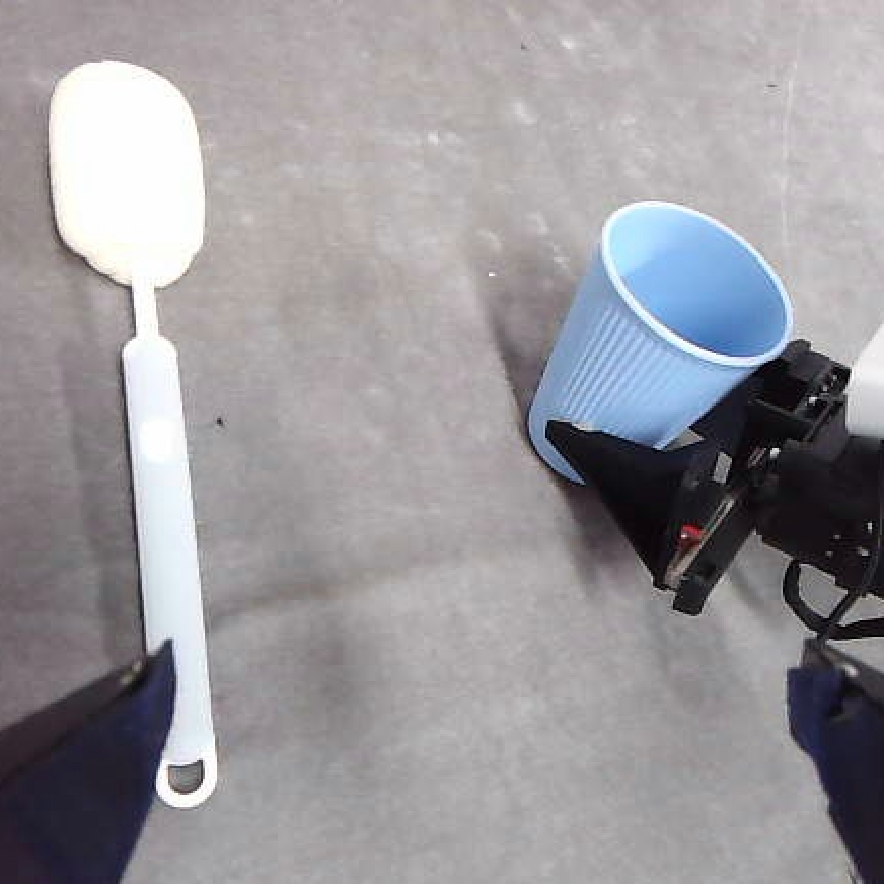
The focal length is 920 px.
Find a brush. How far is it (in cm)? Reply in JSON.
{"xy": [159, 505], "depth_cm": 31.5}
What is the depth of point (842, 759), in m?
0.119
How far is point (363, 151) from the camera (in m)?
0.468
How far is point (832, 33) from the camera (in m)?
0.786
